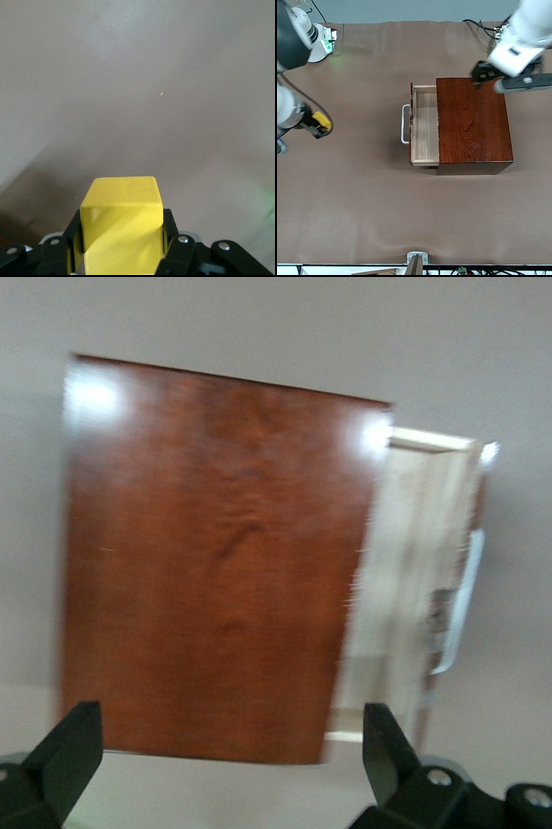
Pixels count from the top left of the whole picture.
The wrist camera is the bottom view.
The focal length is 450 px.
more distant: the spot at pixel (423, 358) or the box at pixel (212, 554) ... The spot at pixel (423, 358)
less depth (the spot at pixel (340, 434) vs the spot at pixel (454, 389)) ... The spot at pixel (340, 434)
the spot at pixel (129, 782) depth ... 649 mm
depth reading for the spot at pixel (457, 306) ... 561 mm
